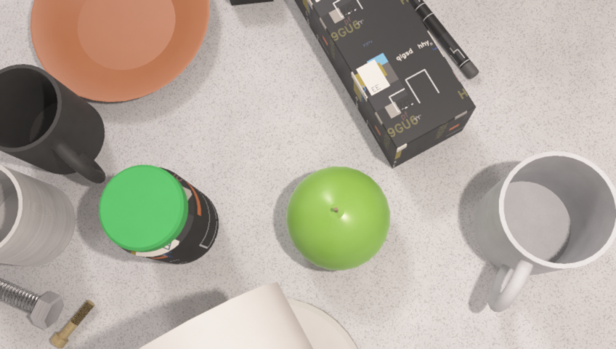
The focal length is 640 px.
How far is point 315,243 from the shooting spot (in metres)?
0.45

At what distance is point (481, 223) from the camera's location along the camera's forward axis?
0.48 metres

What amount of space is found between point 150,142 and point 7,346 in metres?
0.20

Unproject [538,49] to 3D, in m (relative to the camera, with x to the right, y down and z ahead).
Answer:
(0.194, -0.105, 0.537)

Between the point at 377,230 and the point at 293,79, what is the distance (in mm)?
164

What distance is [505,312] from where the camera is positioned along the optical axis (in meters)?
0.50

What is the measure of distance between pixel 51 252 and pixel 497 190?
0.35m

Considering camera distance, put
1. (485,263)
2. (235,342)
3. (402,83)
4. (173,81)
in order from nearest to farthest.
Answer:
(235,342), (402,83), (485,263), (173,81)

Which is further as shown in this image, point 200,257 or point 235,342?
point 200,257

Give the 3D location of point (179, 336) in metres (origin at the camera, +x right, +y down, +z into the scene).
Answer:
(-0.060, 0.075, 0.298)

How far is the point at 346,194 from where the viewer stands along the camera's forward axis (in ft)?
1.49

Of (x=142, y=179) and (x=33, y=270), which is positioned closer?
(x=142, y=179)

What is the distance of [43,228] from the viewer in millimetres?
486

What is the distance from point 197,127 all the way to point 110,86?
0.08 metres

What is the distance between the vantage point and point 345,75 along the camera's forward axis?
50.9 cm

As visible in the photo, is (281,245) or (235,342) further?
(281,245)

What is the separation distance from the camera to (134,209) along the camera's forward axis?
42.7 centimetres

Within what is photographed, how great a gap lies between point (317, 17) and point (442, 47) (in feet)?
0.39

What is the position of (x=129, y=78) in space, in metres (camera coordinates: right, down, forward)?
(-0.154, -0.083, 0.551)

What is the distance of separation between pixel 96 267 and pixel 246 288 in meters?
0.13

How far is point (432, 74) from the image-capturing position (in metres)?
0.47

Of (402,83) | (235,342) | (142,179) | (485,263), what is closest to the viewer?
(235,342)

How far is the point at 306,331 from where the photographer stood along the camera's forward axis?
0.47 m
